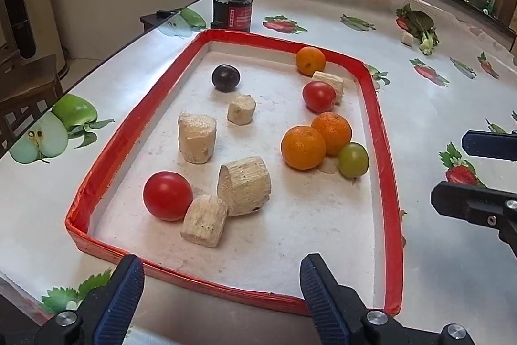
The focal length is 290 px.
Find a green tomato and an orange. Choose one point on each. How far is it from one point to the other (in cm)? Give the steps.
Green tomato: at (353, 156), depth ≈ 21.1 cm
Orange: at (303, 146), depth ≈ 20.9 cm
Gap in the image plane ≈ 4.3 cm
Depth gap = 21.1 - 20.9 = 0.2 cm
Total distance = √(gap in the image plane² + depth gap²) = √(4.3² + 0.2²) = 4.3 cm
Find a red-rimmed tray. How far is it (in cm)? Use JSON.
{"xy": [110, 167], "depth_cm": 20.0}
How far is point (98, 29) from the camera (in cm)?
162.5
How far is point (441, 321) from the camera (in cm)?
14.7
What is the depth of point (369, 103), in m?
0.272
